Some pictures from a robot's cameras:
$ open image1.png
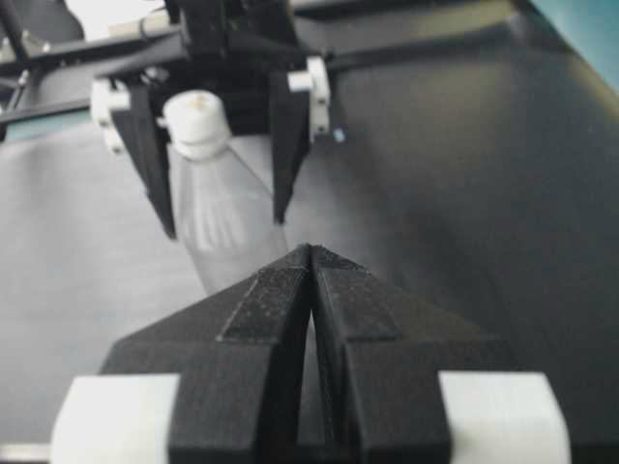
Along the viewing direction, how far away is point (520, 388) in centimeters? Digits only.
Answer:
7.8
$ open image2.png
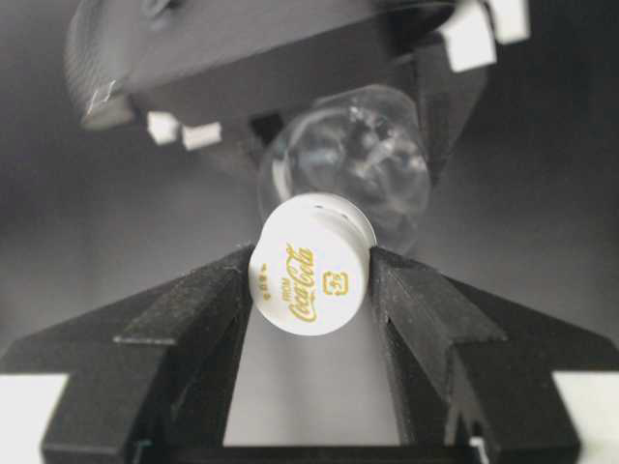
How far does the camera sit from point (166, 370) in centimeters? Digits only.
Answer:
9.0
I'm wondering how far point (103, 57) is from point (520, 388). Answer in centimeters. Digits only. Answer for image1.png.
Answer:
75.6
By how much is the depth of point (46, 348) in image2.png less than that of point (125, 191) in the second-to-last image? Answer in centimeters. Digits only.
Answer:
50.0
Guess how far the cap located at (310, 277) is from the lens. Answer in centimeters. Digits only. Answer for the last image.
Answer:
15.5
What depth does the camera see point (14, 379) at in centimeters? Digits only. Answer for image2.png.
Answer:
8.0
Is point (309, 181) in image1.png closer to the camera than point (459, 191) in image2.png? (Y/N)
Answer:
N
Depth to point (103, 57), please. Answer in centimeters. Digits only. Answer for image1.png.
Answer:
74.5
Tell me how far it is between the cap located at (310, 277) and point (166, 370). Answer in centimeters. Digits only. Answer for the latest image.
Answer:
6.9
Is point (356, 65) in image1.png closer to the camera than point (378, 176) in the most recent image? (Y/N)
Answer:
N
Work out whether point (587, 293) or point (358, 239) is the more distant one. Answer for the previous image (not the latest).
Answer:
point (358, 239)
